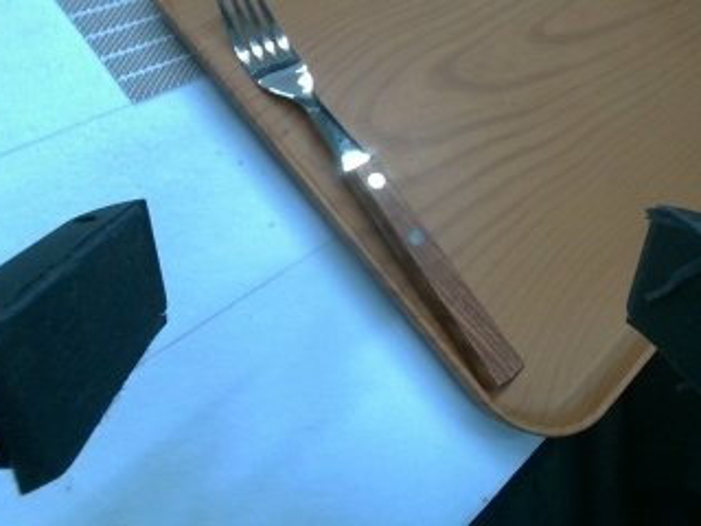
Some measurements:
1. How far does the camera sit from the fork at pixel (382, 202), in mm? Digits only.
194
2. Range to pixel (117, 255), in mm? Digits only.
77
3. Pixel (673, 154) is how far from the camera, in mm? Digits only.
243
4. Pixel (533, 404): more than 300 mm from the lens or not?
nope
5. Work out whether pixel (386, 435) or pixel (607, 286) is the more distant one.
pixel (607, 286)
